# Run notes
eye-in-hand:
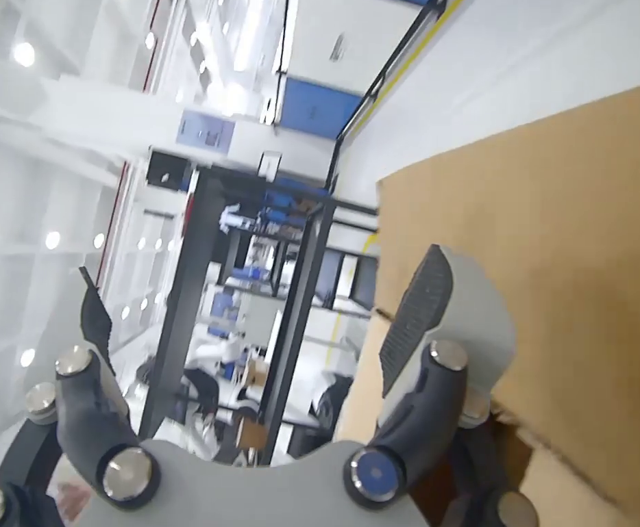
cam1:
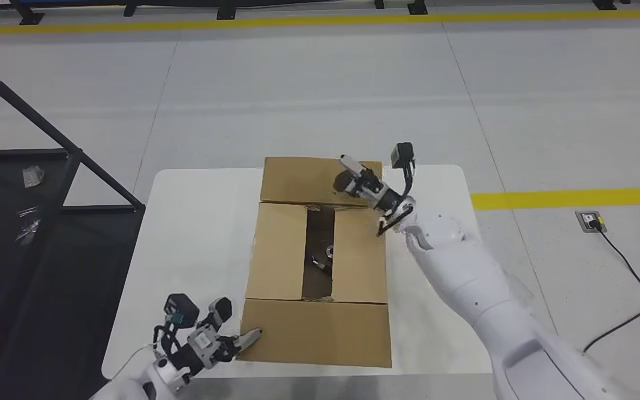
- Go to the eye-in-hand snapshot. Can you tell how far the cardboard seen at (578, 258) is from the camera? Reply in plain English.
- Its depth is about 12.4 centimetres.
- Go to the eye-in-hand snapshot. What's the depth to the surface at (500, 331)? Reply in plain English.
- It's roughly 8.3 centimetres from the lens.
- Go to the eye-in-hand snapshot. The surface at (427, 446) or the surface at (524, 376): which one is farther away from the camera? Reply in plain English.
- the surface at (524, 376)
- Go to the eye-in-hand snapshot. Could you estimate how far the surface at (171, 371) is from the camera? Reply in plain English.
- It's roughly 82.5 centimetres from the lens.
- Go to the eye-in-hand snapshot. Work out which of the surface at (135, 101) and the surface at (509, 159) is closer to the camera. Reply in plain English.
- Closer: the surface at (509, 159)
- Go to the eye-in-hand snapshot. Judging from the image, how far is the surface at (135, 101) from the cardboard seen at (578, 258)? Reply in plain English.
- roughly 392.0 centimetres
